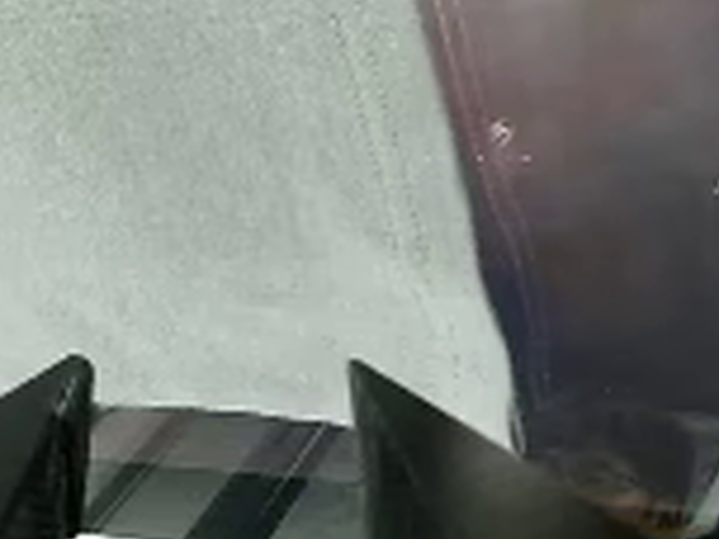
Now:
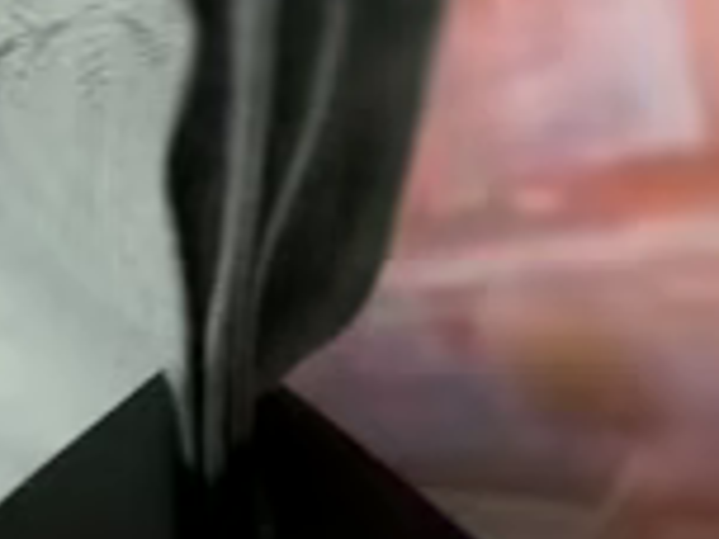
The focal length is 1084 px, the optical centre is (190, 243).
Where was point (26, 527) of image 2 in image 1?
on the gripper
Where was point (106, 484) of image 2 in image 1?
on the gripper
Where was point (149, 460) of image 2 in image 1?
on the gripper
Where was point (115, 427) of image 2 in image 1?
on the gripper
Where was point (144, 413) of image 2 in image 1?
on the gripper
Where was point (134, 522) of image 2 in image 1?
on the gripper
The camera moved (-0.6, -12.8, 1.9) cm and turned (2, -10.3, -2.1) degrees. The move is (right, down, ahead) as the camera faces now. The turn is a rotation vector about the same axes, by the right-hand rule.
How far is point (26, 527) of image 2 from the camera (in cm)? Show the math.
In image 1: it moves with the camera, so can't triangulate
Depth by eye: about 10.9 cm
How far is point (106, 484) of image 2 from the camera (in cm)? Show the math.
In image 1: it moves with the camera, so can't triangulate
Depth by eye: about 11.8 cm
